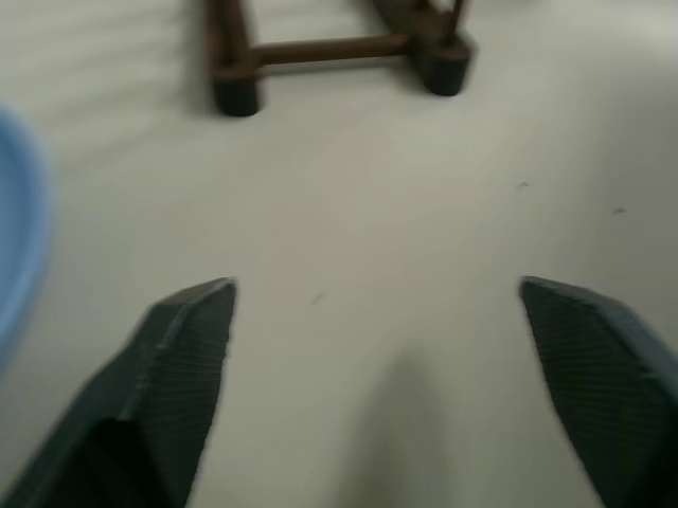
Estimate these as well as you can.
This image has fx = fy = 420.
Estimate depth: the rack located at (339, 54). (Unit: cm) It's about 21.3 cm away.
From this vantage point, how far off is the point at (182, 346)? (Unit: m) Maybe 0.070 m.
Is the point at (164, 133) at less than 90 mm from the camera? No
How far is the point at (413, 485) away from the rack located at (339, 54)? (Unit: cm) I'd say 19.5 cm.
